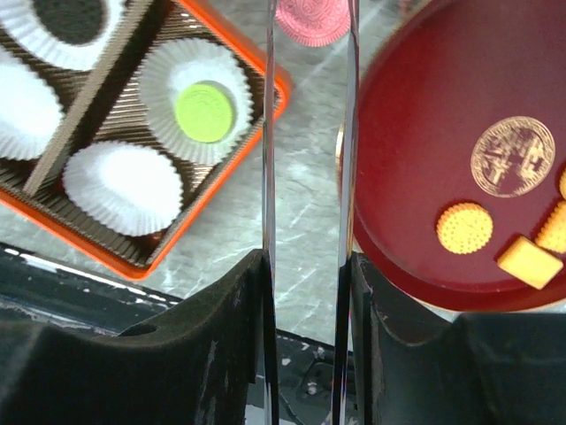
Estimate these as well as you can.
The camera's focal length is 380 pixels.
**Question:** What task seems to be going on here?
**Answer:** The gripper seems to be moving cookie-like pieces between the plate and the paper liners in the box.

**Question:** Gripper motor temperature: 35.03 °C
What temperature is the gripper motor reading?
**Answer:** The gripper motor temperature reads 35.03 °C.

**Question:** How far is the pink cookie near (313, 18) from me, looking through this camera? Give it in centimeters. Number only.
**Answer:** 20.7

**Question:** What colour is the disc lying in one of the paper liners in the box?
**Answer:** Bright green

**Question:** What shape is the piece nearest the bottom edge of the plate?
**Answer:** It is roughly square, like a small block.

